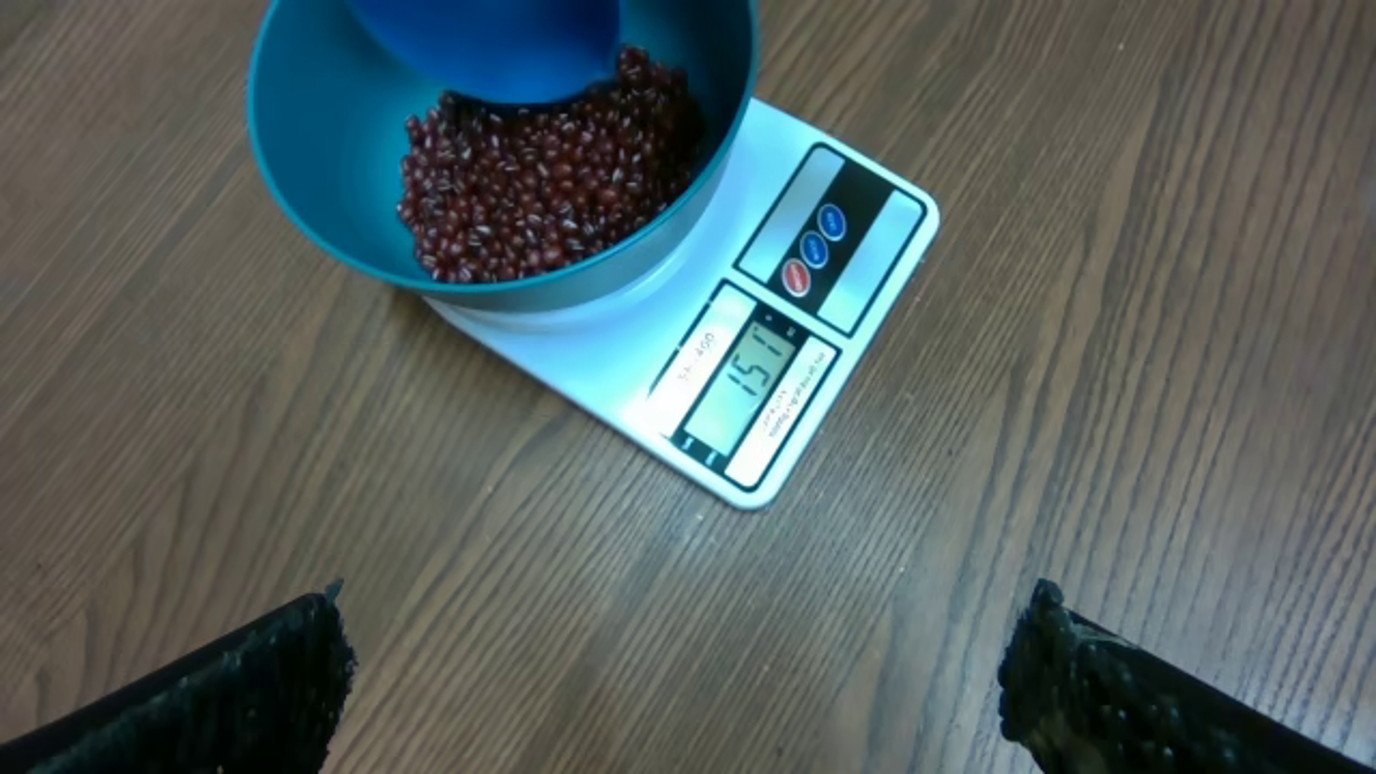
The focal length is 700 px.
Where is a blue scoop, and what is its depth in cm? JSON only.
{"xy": [519, 52], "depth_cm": 24.3}
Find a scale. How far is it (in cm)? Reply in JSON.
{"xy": [704, 357], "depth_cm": 27.7}
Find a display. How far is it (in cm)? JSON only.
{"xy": [757, 362], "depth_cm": 27.6}
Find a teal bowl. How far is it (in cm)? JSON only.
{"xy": [336, 95], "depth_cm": 25.8}
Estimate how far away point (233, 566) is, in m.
0.292
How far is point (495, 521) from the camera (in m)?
0.286
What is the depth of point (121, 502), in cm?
30.5
